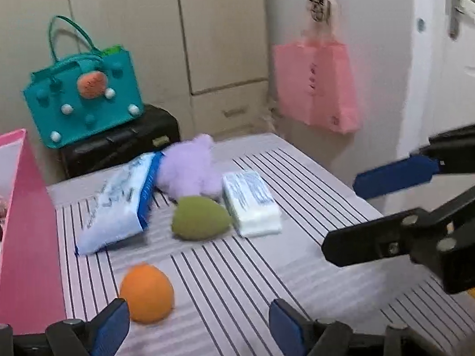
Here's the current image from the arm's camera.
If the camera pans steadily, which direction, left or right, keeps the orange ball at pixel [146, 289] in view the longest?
left
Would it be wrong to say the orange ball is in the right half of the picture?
yes
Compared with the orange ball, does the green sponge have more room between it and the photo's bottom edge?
yes
